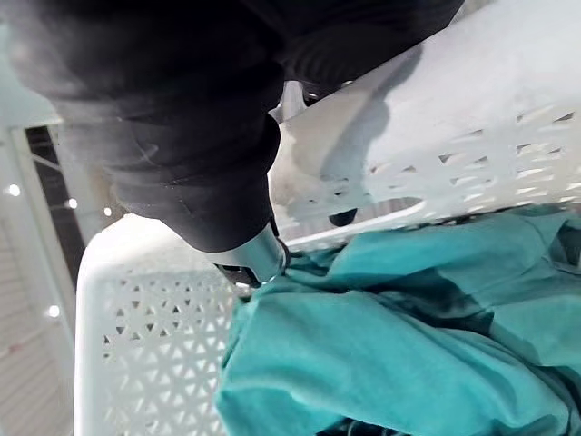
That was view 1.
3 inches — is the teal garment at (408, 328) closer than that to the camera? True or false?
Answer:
False.
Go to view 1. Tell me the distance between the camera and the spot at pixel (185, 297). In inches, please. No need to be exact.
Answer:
The depth is 8 inches.
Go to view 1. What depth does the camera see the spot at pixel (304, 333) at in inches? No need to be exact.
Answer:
I'd estimate 6 inches.
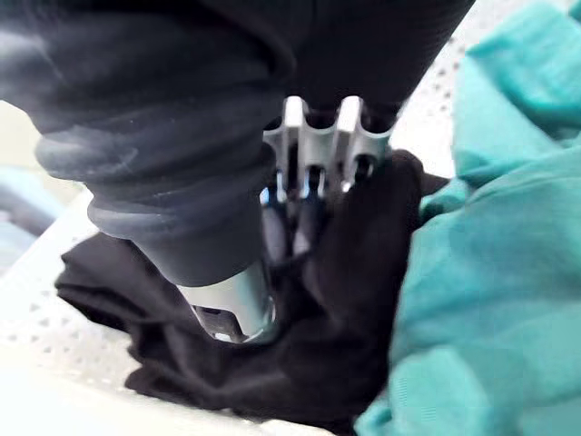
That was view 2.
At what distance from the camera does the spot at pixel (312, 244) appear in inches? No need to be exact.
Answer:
Roughly 5 inches.
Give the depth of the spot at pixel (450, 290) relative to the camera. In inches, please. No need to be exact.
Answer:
Its depth is about 3 inches.
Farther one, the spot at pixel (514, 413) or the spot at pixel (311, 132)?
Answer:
The spot at pixel (311, 132) sits farther back.
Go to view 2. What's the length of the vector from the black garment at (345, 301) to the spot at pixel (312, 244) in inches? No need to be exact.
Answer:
It's about 1 inch.
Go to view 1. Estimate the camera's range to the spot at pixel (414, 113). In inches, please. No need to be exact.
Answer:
3 inches, roughly.
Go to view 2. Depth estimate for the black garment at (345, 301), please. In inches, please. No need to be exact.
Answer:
I'd estimate 4 inches.
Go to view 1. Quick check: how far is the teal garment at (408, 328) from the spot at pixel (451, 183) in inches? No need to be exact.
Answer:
It's about 3 inches.
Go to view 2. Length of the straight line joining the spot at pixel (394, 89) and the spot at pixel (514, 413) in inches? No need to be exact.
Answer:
They're about 3 inches apart.
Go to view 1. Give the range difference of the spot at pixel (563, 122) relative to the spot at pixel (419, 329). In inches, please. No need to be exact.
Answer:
-3 inches, approximately.
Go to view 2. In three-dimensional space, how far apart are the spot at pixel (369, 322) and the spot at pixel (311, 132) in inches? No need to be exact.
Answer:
Approximately 3 inches.
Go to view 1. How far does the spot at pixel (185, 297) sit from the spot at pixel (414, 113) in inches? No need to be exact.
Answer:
I'd say 8 inches.
